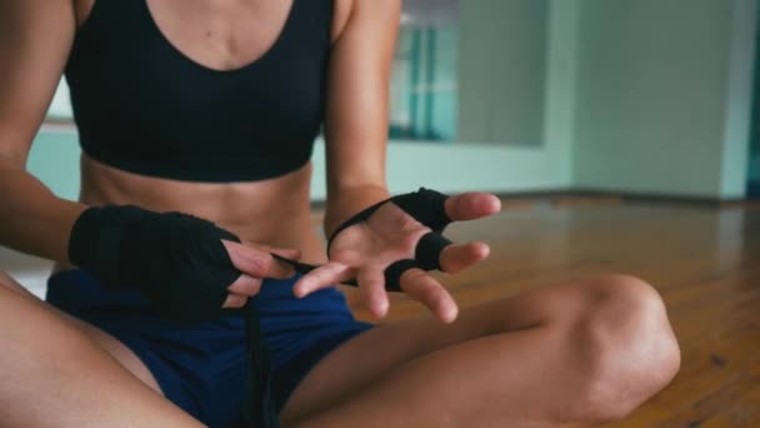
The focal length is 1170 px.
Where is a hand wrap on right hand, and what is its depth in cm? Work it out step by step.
Position in the image: (156, 258)
Edge pixels: (73, 228), (230, 284)
Span in pixels = √((230 − 73)² + (284 − 228)²) = 167 px
True span ≈ 15.0 cm
Distance = focal length × true span ÷ span in pixels = 1170 × 15.0 ÷ 167 = 105.1 cm
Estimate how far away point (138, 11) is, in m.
1.318
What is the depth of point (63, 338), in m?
1.011
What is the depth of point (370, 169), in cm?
141.6
